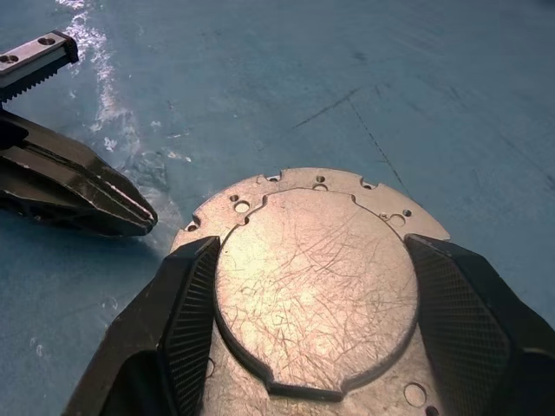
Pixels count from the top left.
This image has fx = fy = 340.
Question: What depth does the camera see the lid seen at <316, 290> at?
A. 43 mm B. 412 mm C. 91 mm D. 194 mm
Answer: C

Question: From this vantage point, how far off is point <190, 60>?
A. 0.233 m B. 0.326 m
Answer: A

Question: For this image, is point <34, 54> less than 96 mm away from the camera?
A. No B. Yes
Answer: A

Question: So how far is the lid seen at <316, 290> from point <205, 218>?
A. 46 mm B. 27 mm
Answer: A

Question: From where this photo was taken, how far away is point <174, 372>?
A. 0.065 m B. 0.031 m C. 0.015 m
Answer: A

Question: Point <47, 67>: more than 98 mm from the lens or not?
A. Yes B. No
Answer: A

